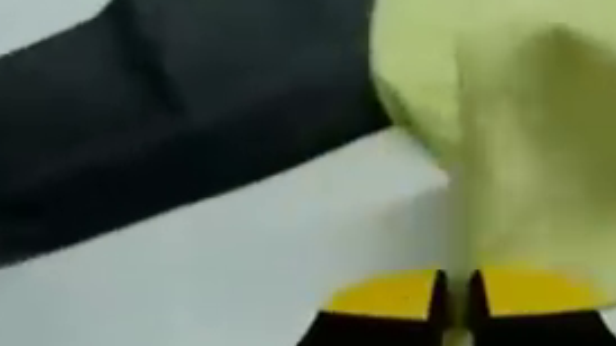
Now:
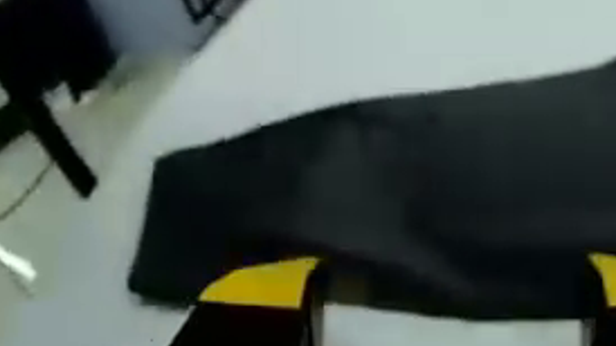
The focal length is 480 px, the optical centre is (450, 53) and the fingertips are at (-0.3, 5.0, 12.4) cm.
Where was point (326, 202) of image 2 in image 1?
out of view
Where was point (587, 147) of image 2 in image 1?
[75, 89]
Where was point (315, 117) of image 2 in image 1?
out of view
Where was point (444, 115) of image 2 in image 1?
out of view
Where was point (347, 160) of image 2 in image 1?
out of view
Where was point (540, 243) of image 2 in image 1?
[49, 184]
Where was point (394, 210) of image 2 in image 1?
out of view
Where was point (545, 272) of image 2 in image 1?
[43, 211]
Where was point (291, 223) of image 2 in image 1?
out of view
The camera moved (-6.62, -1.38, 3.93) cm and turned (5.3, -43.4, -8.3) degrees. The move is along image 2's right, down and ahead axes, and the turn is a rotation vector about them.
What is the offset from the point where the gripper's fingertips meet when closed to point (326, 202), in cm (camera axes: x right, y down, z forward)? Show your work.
Same point in image 1: out of view, so can't triangulate
Depth ≈ 17.8 cm
Right of the camera ≈ -4.9 cm
Down from the camera ≈ 5.8 cm
Offset = (right, down, depth) - fingertips = (-4.9, 5.8, 17.8) - (-0.3, 5.0, 12.4) = (-4.6, 0.8, 5.4) cm
Between the fingers? no
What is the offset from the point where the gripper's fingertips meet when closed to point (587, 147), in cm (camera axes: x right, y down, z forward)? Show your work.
Same point in image 1: (75, 89)
Lens distortion: too large to triangulate
Depth ≈ 18.5 cm
Right of the camera ≈ 5.5 cm
Down from the camera ≈ 3.8 cm
Offset = (right, down, depth) - fingertips = (5.5, 3.8, 18.5) - (-0.3, 5.0, 12.4) = (5.8, -1.2, 6.1) cm
Between the fingers? no
